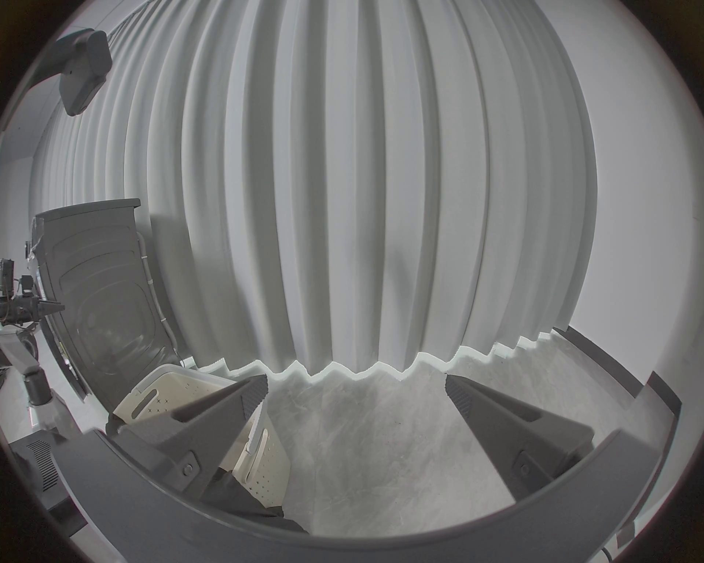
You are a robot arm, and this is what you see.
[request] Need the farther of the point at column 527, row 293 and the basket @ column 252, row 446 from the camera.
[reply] The more distant is the point at column 527, row 293.
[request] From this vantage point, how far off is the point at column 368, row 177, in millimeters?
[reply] Maybe 570 millimeters.
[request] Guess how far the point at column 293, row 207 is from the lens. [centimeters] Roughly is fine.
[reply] It's roughly 57 centimeters from the lens.
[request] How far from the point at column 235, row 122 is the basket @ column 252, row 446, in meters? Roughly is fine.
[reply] My estimate is 0.90 meters.
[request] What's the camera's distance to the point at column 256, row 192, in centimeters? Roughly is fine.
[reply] Roughly 57 centimeters from the viewpoint.
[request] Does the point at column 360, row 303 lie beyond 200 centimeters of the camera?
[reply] no
